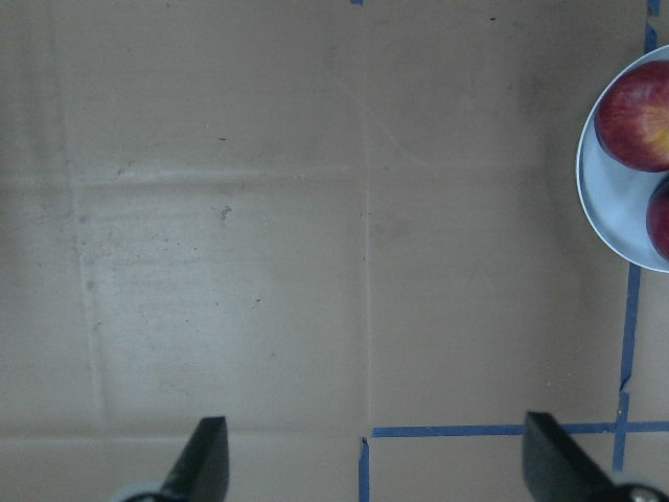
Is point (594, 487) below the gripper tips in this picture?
yes
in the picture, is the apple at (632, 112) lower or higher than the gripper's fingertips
higher
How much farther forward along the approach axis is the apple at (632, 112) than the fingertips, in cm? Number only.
19.2
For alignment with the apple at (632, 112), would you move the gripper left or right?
right
